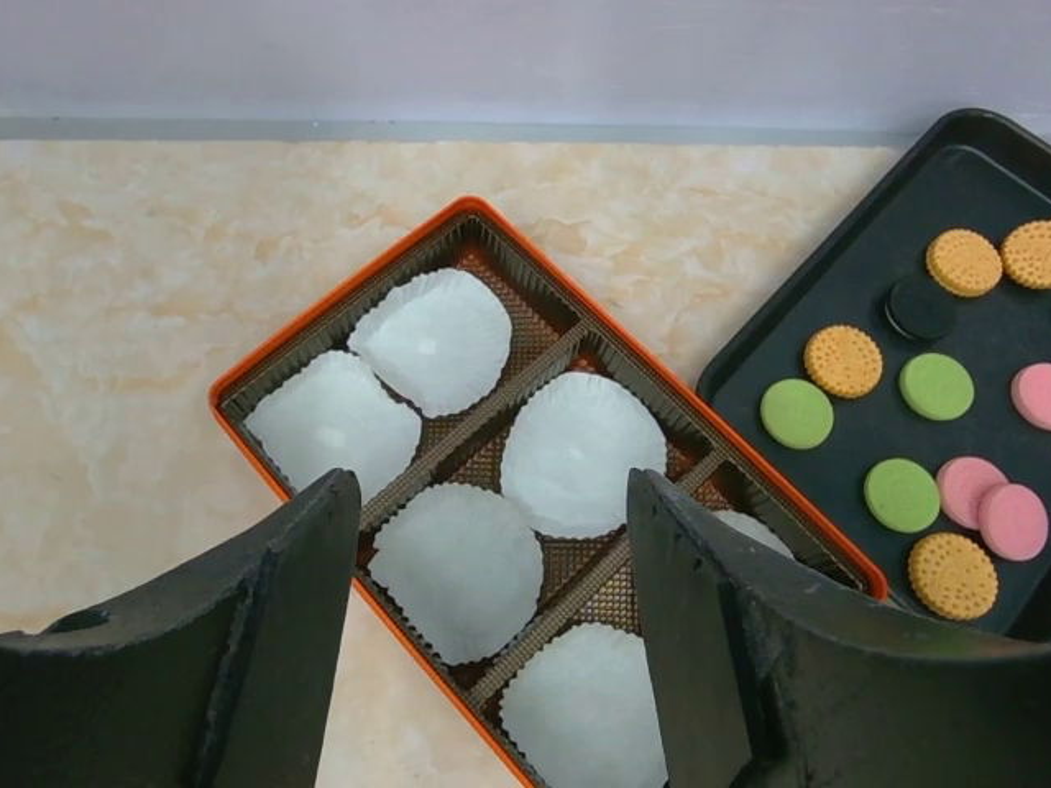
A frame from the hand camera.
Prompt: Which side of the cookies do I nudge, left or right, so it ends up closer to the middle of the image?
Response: right

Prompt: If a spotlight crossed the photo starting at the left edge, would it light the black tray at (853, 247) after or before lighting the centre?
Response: after

